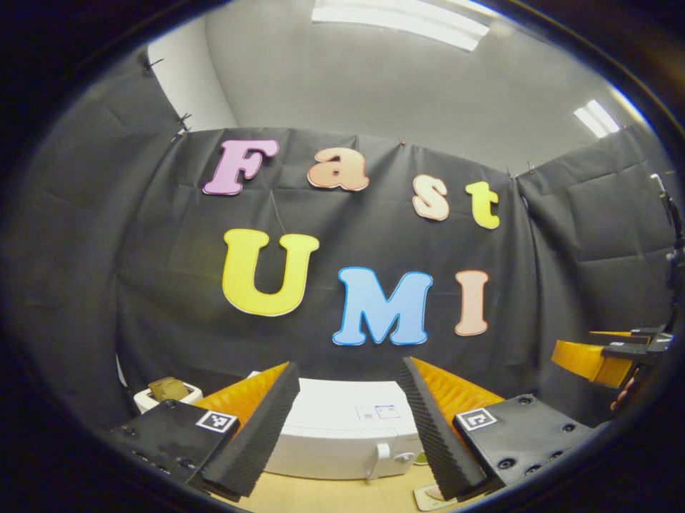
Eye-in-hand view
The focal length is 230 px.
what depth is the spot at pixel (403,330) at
753 mm
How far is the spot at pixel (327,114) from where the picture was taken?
1741 mm
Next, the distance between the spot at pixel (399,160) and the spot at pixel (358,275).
651 mm
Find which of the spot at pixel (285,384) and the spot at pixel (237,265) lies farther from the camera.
the spot at pixel (237,265)
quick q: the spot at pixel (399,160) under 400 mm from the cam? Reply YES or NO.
NO
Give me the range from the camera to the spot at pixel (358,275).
789 mm
